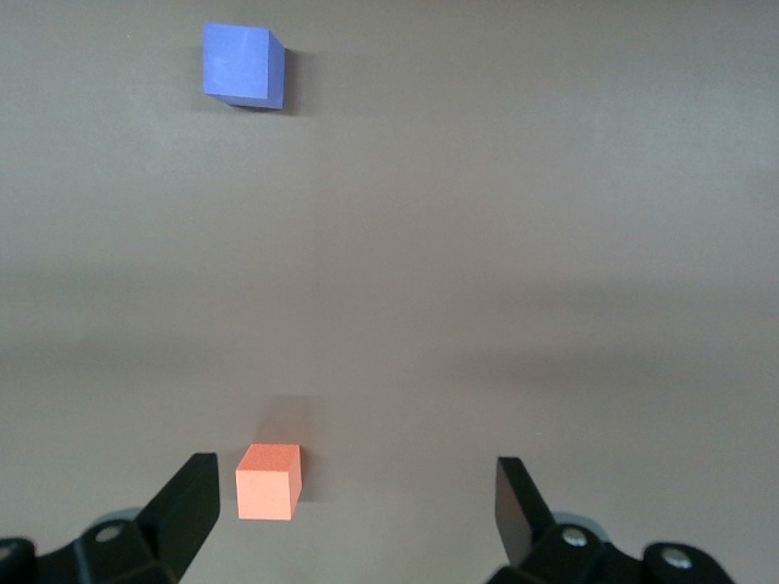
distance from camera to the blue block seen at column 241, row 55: 42.5 centimetres.
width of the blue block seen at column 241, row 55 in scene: 7.7 centimetres.
